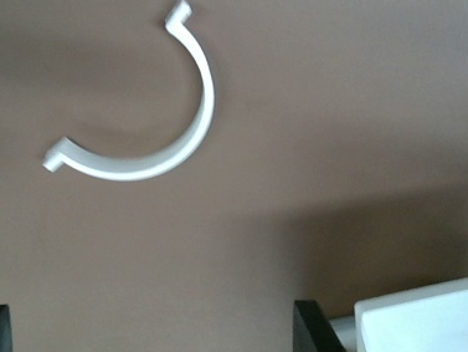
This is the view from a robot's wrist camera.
The Euclidean distance from the gripper fingertips to the white curved strip is 0.30 meters.
